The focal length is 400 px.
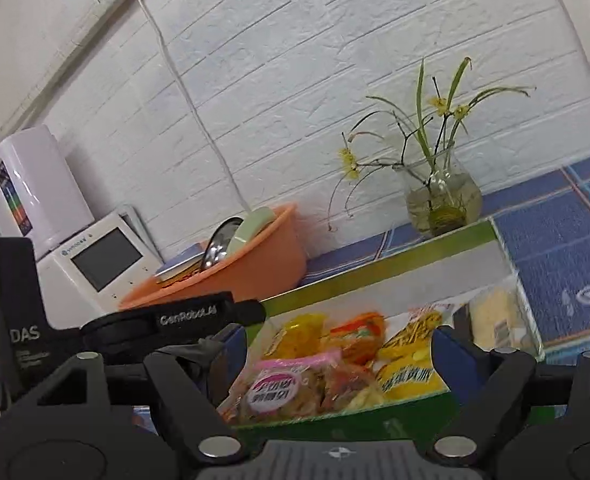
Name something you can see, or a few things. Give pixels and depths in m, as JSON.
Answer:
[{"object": "orange packet", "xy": [361, 334], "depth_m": 0.374}, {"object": "pink packet", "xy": [280, 388], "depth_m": 0.280}]

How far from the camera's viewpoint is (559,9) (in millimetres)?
421

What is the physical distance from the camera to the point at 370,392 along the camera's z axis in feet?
0.786

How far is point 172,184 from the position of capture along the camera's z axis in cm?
82.2

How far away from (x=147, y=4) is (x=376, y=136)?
0.535 m

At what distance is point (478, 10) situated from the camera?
474mm

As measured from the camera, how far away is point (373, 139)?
59.1 cm

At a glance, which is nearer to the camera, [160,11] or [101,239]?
[160,11]

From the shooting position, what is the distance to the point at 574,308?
263 millimetres

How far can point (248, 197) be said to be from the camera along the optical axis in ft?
2.505

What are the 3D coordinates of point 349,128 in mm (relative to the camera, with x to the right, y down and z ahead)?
(87, -181, 633)

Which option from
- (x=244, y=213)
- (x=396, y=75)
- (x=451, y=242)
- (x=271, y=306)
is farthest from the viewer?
(x=244, y=213)

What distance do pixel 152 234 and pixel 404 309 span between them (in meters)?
0.686

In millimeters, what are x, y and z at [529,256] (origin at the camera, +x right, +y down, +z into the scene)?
(243, 18, 369)

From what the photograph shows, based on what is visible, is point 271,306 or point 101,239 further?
point 101,239

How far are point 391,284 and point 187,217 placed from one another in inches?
22.27

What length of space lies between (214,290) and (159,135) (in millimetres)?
417

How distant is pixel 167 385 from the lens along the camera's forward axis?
0.255 ft
